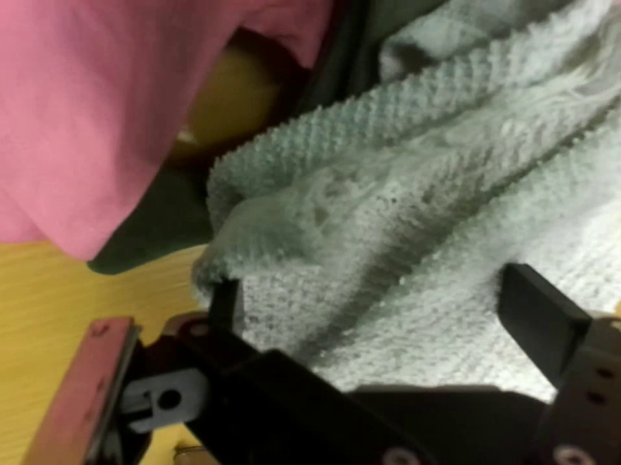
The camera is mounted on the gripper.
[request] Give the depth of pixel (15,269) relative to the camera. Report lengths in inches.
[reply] 8.6 inches
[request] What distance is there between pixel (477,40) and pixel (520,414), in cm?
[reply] 12.0 centimetres
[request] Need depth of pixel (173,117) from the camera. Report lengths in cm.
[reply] 15.9 centimetres
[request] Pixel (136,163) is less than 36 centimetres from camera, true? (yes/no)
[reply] yes
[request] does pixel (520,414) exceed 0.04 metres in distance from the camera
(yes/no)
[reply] yes
